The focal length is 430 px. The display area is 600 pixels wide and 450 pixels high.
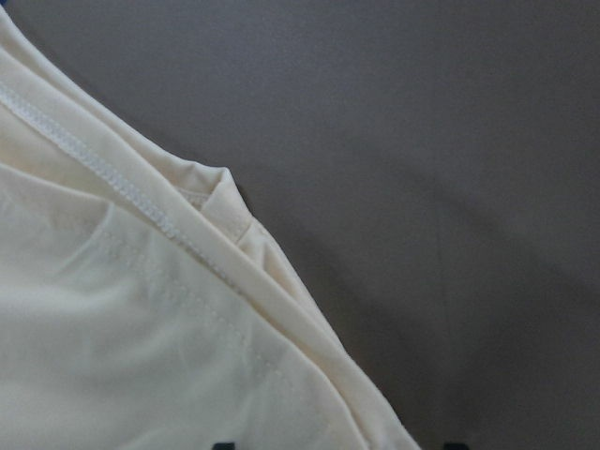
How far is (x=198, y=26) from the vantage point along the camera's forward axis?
0.178m

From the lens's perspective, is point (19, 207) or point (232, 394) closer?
point (232, 394)

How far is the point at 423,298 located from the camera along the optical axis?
0.154m

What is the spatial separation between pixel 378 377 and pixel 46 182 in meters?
0.157

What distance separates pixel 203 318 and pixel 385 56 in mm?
121

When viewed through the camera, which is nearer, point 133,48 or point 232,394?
point 232,394

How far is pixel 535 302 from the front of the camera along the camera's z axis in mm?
147

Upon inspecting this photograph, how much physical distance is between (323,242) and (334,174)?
1.02 inches

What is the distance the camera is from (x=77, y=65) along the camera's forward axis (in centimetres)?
18.9

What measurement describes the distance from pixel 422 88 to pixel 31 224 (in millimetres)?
169

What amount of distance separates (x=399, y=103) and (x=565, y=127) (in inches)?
2.26

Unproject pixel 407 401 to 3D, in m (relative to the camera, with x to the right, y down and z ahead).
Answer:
(0.037, 0.063, 0.153)

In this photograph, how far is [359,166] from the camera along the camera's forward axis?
0.162 meters

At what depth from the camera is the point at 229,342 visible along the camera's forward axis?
6.42 inches

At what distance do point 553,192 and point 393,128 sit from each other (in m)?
0.059

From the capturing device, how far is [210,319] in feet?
0.543

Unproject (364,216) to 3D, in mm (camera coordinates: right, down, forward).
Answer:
(23, -3, 161)

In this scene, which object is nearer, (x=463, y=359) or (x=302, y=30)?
(x=463, y=359)

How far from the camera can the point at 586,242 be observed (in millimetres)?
146

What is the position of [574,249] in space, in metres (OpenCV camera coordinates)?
(0.092, 0.009, 0.146)

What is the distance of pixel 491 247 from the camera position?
0.497 ft
